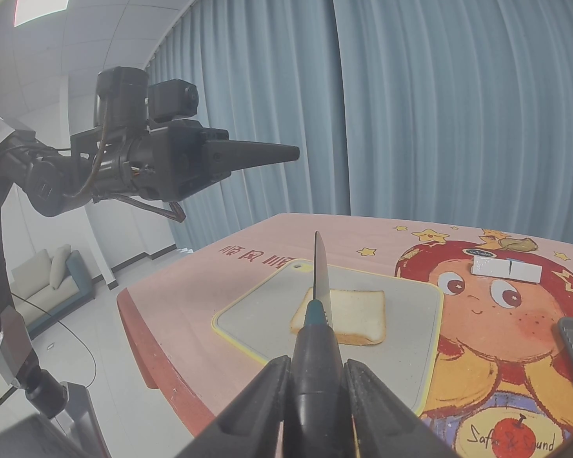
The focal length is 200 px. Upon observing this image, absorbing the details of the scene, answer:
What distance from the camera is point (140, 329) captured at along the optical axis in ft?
0.826

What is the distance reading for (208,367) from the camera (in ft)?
0.583

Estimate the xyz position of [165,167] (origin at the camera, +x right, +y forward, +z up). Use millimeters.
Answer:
(-80, 126, 42)

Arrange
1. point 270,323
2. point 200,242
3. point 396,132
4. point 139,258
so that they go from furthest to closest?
point 139,258, point 200,242, point 396,132, point 270,323

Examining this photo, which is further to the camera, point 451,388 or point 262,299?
point 262,299

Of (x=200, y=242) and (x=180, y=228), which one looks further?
(x=180, y=228)

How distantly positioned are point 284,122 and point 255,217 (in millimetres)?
773

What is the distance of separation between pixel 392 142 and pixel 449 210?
42.5 cm

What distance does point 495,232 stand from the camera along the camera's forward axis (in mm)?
332

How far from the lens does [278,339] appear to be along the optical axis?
0.198 m

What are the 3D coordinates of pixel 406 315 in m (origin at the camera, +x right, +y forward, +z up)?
(0.131, 0.187, -0.094)

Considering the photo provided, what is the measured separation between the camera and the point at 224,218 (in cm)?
200.7

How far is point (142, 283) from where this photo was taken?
405 mm

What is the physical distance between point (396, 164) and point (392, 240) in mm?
668

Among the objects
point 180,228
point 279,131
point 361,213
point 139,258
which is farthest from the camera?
point 139,258

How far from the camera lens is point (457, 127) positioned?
2.117ft

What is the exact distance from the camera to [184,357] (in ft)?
0.636

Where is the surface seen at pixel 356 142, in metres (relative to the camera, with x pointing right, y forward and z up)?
(0.335, 0.948, 0.443)

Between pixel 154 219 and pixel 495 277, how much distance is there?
3688 millimetres

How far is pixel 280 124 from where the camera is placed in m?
1.240

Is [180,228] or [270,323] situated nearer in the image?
[270,323]

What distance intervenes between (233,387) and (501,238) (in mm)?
564

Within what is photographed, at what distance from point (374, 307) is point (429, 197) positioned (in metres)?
0.874
